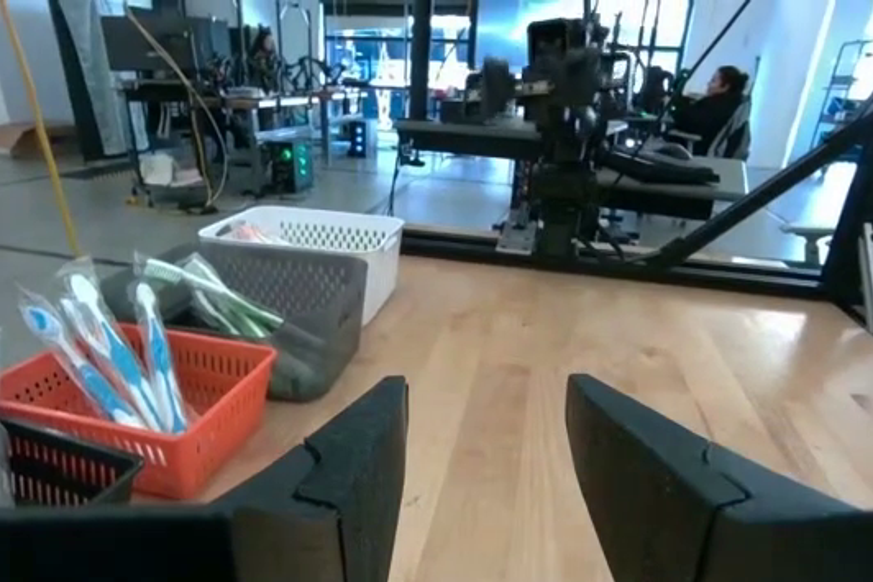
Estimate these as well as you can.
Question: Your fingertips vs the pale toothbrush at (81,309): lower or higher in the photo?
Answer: lower

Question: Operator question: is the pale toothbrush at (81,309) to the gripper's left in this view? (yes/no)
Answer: yes

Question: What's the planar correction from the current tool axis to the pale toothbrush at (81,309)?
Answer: left 26.4 cm / down 8.0 cm

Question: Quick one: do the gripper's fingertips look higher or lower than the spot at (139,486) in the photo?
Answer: higher

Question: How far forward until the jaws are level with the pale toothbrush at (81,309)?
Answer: 25.6 cm

